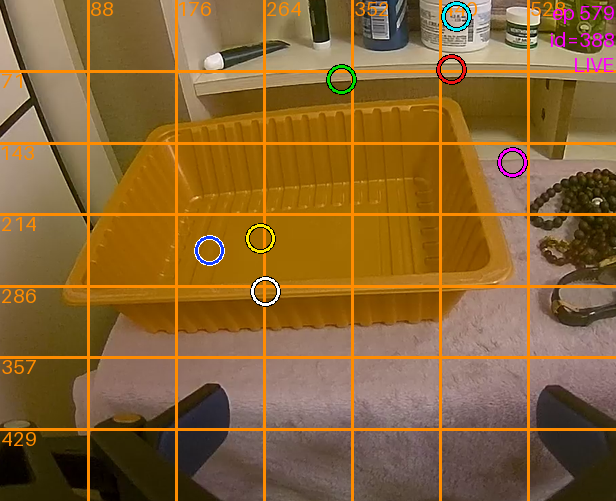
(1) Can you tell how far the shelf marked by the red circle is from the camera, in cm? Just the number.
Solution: 38.5
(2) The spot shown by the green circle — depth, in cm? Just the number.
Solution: 40.9
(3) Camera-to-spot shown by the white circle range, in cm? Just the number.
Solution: 27.8
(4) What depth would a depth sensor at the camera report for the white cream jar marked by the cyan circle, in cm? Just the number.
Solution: 37.5
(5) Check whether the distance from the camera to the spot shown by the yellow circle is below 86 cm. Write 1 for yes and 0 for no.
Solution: 1
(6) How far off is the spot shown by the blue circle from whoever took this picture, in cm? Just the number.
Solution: 39.6
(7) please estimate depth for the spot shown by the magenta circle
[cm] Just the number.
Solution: 42.5
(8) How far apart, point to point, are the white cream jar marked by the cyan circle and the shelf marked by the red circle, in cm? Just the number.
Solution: 4.7
